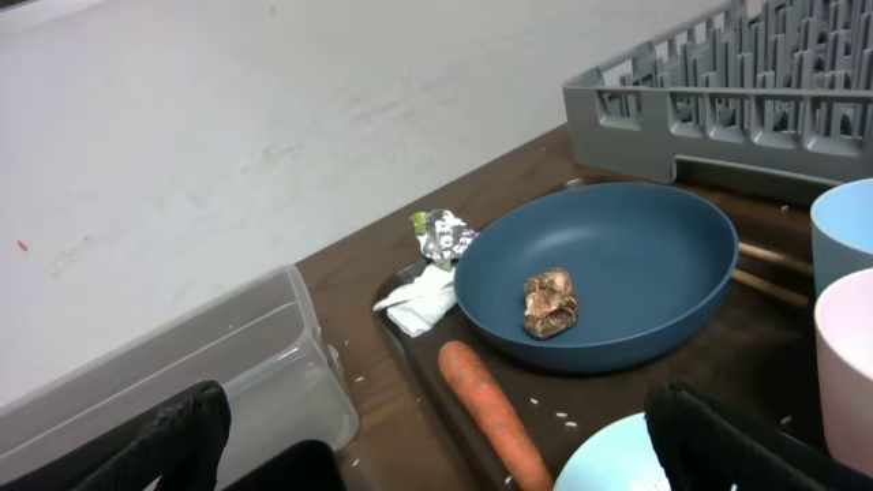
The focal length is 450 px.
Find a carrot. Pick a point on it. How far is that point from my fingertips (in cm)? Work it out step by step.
Where the fingertips would meet: at (434, 403), depth ≈ 9.5 cm
Carrot: at (491, 409), depth ≈ 27.1 cm
Ahead = object depth − fingertip depth = 27.1 − 9.5 = 17.6 cm
Right of the fingertips ≈ 3.3 cm
Down from the fingertips ≈ 6.7 cm
Total distance = √(ahead² + right² + down²) = √(17.6² + 3.3² + 6.7²) = 19.1 cm
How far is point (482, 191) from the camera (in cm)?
60.8
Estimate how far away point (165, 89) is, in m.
0.490
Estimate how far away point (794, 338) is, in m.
0.265
